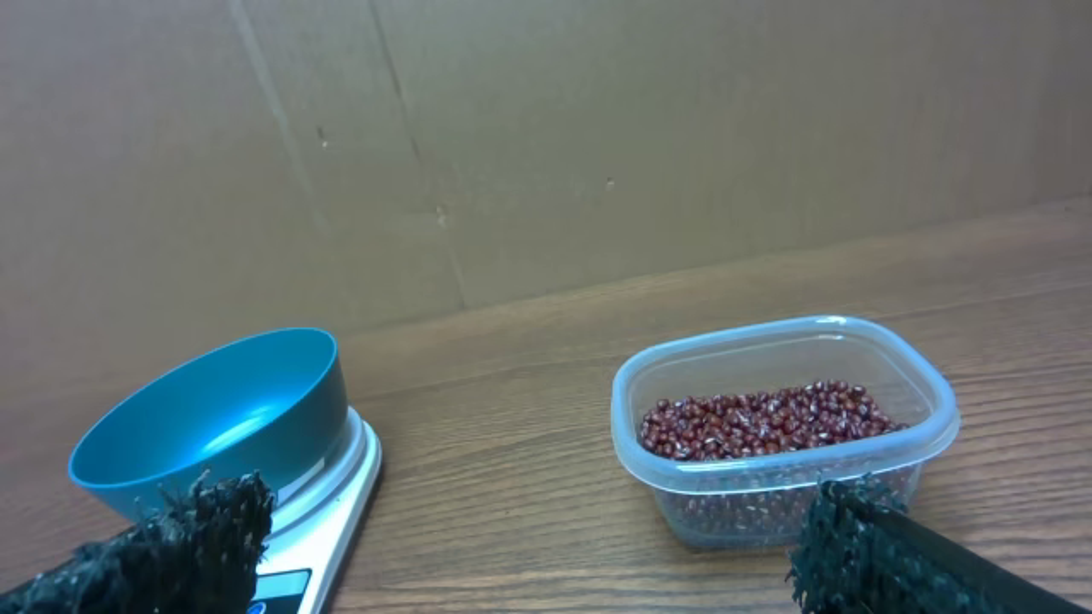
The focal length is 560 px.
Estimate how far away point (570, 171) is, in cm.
57.8
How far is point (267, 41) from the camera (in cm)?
55.4
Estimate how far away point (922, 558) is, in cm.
6.9
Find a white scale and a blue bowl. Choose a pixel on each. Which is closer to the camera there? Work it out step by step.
White scale: pixel (325, 500), depth ≈ 35.7 cm
Blue bowl: pixel (241, 415), depth ≈ 43.4 cm
Depths: 35.7 < 43.4
Closer to the camera: white scale
